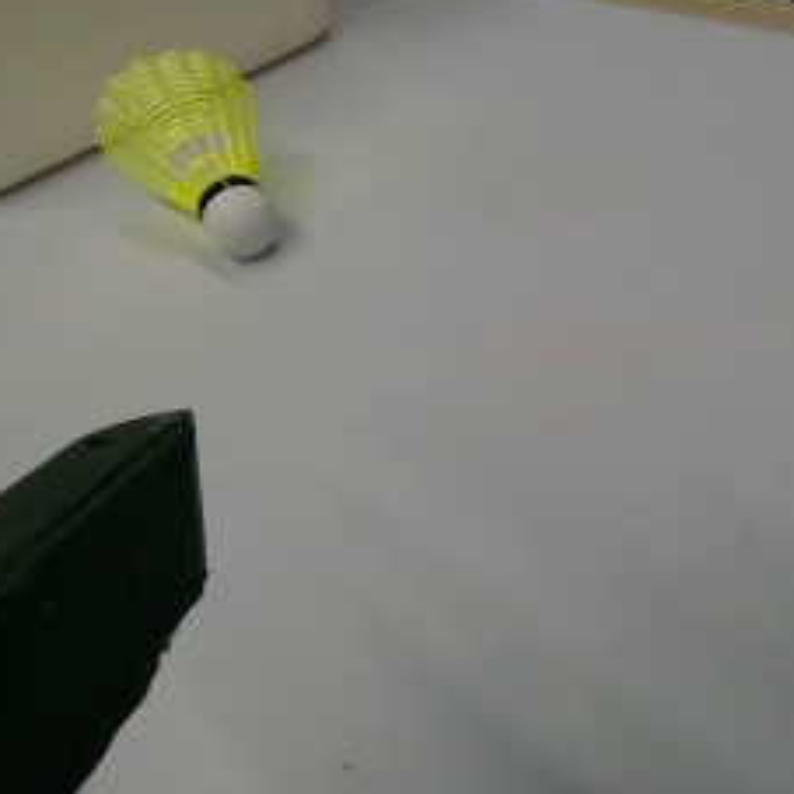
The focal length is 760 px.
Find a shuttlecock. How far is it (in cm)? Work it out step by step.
Position in the image: (194, 145)
Endpoints: (127, 172), (254, 146)
Size in the image = sqrt((254 - 127)^2 + (172 - 146)^2) = 130 px
Physical size: about 5.1 cm
Distance = focal length * physical size / size in the image = 760 * 5.1 / 130 = 29.8 cm
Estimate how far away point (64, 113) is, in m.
0.352
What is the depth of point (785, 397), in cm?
20.7
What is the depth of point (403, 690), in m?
0.164
